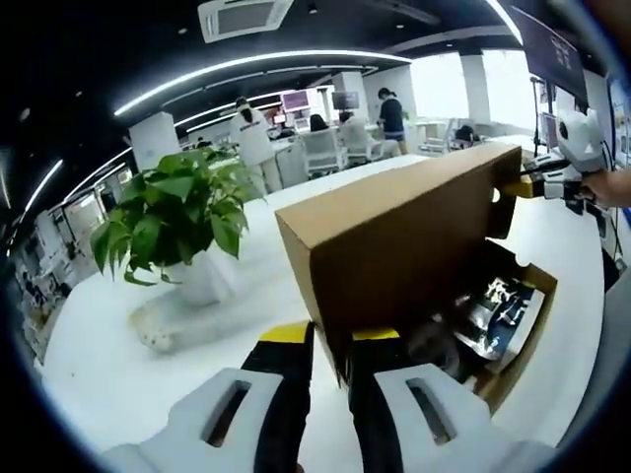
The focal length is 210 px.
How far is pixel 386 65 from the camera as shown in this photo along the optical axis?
15.158 ft

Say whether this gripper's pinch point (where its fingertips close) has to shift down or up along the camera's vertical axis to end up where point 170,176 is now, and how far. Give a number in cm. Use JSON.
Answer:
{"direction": "up", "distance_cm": 12.3}

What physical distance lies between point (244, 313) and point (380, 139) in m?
3.502

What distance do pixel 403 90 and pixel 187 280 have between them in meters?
6.319

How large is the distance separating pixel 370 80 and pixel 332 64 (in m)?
1.563

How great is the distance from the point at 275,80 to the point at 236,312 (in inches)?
247.41

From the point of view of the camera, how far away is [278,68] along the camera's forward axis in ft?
13.128

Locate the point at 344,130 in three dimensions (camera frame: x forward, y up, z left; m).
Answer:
(2.960, 1.500, -0.309)

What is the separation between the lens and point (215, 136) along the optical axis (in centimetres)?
540.1

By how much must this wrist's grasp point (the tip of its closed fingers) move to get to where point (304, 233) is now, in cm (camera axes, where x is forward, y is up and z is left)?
(-5.8, 4.9, 0.4)

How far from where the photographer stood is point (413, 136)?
142.59 inches

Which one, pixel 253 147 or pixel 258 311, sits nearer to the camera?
pixel 258 311

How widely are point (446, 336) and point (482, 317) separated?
0.055 metres

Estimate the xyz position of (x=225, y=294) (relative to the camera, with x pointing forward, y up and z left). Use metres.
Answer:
(0.392, -0.139, 0.210)

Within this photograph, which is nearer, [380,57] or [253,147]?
[253,147]

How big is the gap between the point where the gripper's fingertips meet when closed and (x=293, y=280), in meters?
0.295

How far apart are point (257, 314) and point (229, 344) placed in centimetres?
7.9

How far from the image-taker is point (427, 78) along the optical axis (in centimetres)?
384.4

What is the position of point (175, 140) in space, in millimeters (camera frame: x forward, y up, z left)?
(3784, 2132, 3626)

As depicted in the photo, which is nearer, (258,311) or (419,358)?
(419,358)

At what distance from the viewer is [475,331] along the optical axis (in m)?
0.167

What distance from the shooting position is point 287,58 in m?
3.571

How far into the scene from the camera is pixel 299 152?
2929mm

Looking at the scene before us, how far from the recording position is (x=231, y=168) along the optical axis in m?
0.383

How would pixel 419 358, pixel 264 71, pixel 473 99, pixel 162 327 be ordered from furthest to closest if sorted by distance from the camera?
pixel 264 71, pixel 473 99, pixel 162 327, pixel 419 358

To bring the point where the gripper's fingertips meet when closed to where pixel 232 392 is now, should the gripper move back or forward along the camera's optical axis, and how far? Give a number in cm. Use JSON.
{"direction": "back", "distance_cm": 7.8}

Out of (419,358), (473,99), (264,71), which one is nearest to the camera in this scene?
(419,358)
